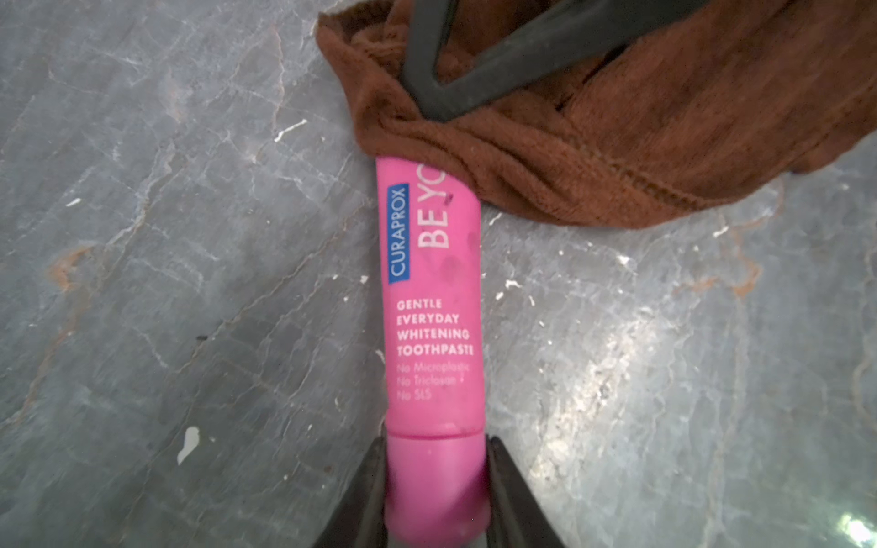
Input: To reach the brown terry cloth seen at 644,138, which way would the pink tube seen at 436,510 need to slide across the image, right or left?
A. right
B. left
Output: A
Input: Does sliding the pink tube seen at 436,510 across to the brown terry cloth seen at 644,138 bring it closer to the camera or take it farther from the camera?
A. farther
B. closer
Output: A
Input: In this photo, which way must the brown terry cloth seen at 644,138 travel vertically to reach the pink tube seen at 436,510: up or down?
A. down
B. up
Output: A
